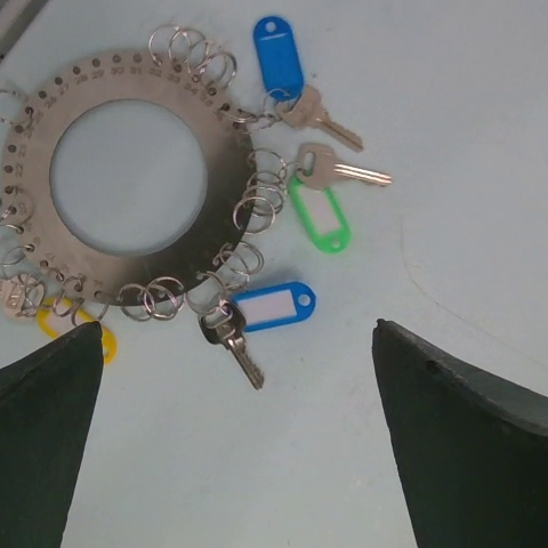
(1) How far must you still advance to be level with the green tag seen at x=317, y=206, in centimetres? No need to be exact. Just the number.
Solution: 12
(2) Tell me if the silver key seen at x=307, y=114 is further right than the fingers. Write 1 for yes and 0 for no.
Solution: 1
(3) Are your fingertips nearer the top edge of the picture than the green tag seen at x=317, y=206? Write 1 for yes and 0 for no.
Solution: 0
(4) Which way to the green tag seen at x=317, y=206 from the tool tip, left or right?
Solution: right
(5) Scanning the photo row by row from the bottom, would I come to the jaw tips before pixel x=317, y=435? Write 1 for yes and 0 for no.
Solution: 0
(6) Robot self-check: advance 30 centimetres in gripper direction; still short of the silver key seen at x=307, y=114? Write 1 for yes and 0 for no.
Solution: 0
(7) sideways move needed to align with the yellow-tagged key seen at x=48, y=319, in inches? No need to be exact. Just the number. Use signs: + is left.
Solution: 4
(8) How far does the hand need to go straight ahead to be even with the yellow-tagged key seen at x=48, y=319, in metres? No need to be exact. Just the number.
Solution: 0.07
